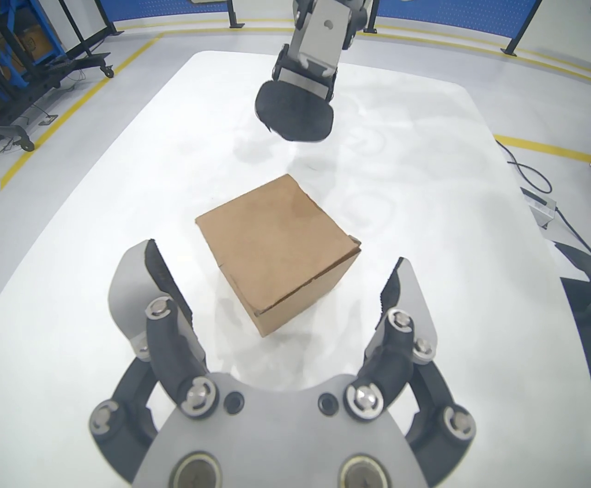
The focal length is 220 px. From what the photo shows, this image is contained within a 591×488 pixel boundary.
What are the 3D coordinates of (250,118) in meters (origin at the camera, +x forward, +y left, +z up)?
(0.346, 0.051, 0.205)

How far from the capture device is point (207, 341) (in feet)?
0.606

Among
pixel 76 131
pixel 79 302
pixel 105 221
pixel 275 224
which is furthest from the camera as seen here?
pixel 76 131

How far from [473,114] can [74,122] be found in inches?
86.48

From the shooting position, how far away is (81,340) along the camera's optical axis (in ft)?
0.594

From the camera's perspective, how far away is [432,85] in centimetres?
43.0

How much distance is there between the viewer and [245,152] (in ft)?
1.005

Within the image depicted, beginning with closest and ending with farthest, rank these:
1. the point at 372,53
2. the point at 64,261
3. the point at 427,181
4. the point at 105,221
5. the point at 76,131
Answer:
the point at 64,261, the point at 105,221, the point at 427,181, the point at 76,131, the point at 372,53

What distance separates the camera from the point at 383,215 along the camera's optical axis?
25.9cm

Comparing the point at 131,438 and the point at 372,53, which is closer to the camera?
the point at 131,438

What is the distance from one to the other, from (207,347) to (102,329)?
0.097 metres

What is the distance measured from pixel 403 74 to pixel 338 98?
198mm

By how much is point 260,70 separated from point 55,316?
0.508 meters

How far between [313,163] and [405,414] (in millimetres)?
285

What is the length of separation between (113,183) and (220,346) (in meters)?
0.251

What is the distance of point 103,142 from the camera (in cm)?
129.6

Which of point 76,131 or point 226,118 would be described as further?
point 76,131

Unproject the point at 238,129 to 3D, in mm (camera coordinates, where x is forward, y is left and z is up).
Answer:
(331, 67, 180)

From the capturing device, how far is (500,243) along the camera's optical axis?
0.795 ft

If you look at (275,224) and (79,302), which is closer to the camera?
(275,224)

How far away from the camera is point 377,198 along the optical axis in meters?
0.272

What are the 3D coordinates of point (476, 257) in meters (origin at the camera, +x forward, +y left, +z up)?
(0.232, -0.213, -0.010)

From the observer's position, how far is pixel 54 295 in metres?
0.200
